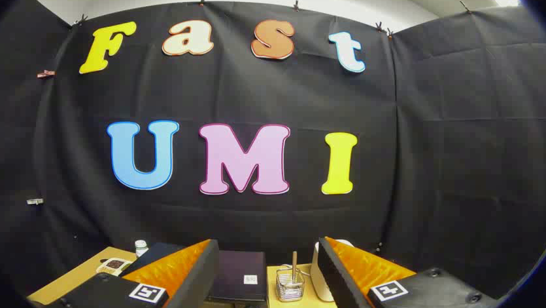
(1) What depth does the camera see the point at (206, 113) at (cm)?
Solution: Depth: 80.5 centimetres.
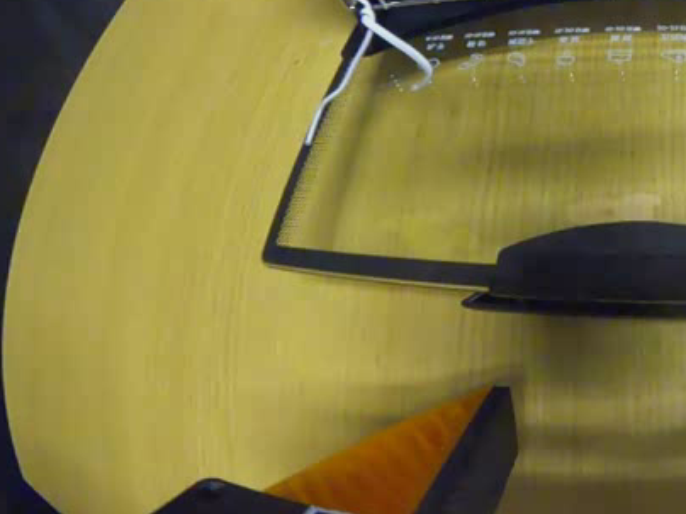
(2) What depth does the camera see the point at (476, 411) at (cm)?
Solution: Depth: 14.8 centimetres.
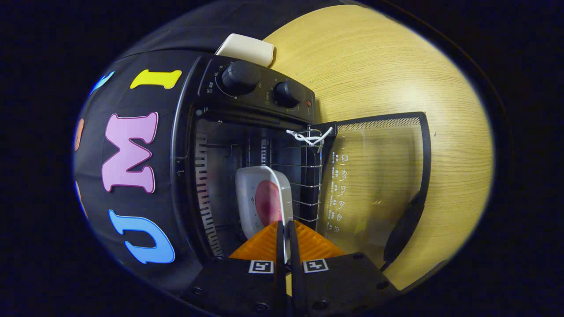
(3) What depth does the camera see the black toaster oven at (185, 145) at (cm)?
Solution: Depth: 9.1 centimetres.
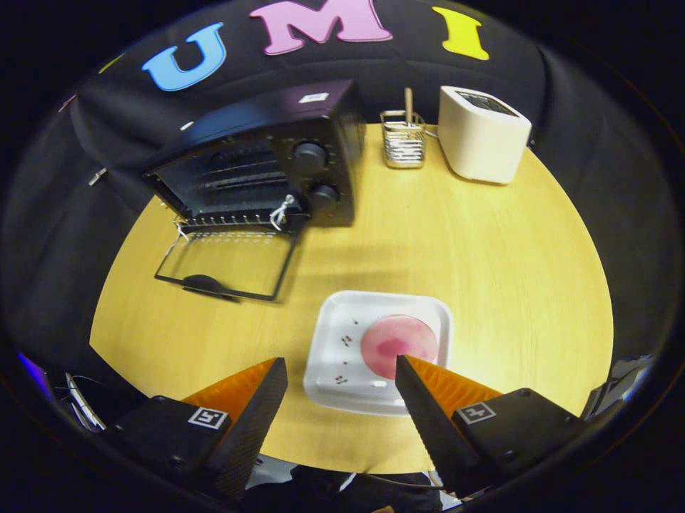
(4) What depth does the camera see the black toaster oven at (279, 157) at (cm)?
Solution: Depth: 22.7 centimetres.
